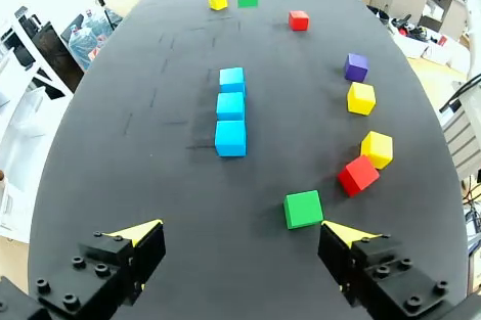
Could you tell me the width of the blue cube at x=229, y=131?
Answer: 3.2 centimeters
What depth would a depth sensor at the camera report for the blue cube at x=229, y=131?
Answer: 23.0 centimeters
